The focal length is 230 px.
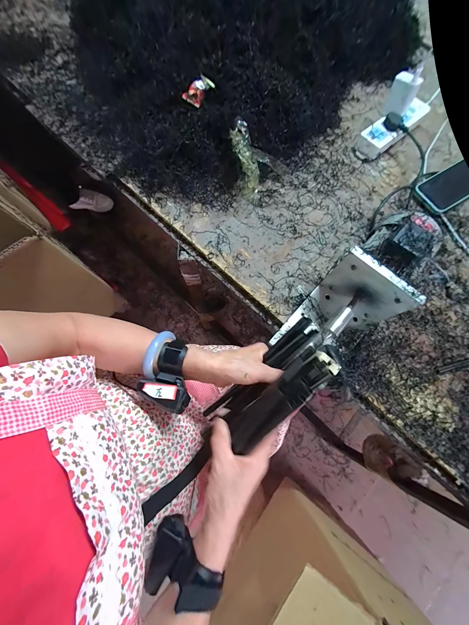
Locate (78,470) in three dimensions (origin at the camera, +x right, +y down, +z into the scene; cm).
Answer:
(-12.5, 12.7, 18.6)

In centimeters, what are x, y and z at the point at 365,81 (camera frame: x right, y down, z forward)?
(32.9, -58.0, 58.3)

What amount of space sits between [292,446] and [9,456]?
111.1 cm

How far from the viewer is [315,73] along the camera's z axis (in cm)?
48.0

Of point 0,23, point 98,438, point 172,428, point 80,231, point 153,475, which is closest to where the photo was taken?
point 98,438

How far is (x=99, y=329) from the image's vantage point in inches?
12.24

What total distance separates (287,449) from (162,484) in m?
0.901

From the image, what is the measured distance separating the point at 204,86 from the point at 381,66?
0.467m

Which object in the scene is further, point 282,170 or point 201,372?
point 282,170

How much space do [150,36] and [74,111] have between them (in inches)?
8.97

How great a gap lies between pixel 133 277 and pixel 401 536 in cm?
169.6

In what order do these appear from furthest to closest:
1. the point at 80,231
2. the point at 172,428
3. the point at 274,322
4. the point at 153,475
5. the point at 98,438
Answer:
the point at 80,231 > the point at 274,322 > the point at 172,428 > the point at 153,475 > the point at 98,438

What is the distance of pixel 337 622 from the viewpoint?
298mm

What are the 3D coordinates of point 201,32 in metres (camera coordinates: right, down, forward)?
(-0.062, -0.529, 0.439)

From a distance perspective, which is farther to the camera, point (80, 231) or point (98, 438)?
point (80, 231)

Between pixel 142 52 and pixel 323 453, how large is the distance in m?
1.424

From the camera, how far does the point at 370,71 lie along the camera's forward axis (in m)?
0.572

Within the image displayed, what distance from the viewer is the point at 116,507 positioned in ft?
0.658

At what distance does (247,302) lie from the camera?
1.429ft

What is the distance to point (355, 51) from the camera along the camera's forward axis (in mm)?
526

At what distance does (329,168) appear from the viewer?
515mm

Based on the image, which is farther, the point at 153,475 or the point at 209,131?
the point at 209,131

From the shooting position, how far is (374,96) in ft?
1.917
